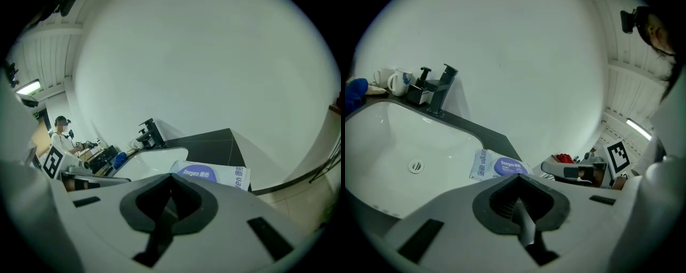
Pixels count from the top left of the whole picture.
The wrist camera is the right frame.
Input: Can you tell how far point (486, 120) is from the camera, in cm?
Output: Point (486, 120) sits about 41.0cm away.
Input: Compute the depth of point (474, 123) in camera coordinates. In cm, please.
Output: Roughly 38.3cm.
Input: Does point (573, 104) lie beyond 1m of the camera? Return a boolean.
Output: False
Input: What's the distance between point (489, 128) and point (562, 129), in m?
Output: 0.822m or so.
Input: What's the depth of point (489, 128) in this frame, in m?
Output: Somewhere near 0.442m.
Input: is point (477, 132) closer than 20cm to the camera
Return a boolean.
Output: False
